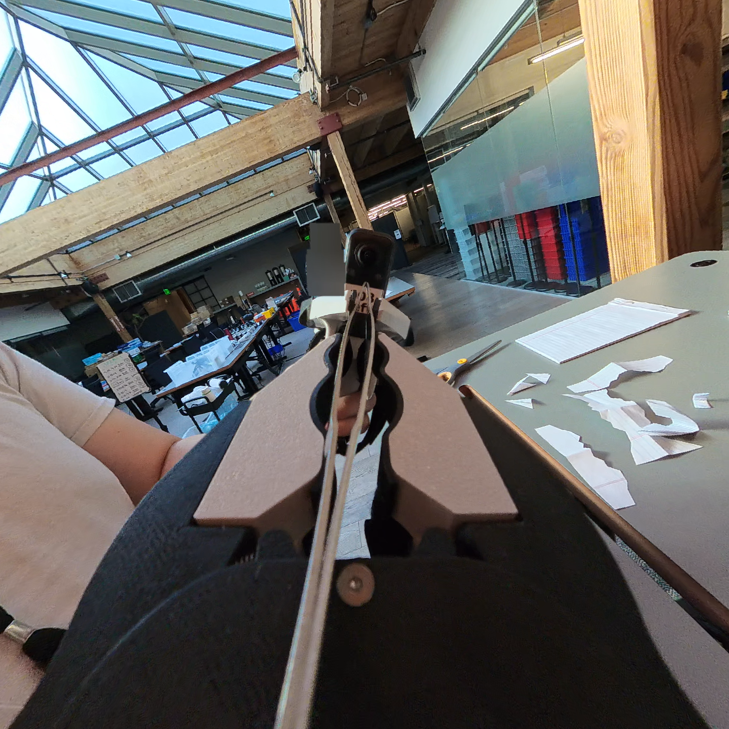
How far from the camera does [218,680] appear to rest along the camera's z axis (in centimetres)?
4.1

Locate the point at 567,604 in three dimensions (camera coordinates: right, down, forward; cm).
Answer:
(3.2, 3.8, 5.1)

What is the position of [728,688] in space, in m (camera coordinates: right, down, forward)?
(0.191, 0.170, 0.170)

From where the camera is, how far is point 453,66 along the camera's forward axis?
3451mm

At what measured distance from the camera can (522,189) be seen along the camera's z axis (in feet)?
10.859

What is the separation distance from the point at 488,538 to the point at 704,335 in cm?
56.7

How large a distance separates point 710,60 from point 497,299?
3655 mm

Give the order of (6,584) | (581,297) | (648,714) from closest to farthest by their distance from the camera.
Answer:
(648,714)
(6,584)
(581,297)

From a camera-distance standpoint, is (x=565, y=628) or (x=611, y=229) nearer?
(x=565, y=628)

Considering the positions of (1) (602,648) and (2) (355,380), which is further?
(2) (355,380)

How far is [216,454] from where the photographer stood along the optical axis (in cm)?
7.7

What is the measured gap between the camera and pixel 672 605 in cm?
20.6

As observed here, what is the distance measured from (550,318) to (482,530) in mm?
692

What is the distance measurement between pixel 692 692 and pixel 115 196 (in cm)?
636.7

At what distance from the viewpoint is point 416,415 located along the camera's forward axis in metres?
0.089

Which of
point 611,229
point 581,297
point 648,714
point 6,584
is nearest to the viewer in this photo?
point 648,714

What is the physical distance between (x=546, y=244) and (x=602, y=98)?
3.302 metres

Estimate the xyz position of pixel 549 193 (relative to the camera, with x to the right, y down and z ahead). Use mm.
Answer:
(1736, -1598, 2990)

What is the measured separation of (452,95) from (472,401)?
193.95 inches

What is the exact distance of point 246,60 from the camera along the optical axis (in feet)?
16.064

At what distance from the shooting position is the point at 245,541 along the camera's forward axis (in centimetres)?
6.1

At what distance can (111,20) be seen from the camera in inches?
163.08

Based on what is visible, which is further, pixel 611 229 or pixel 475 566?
pixel 611 229
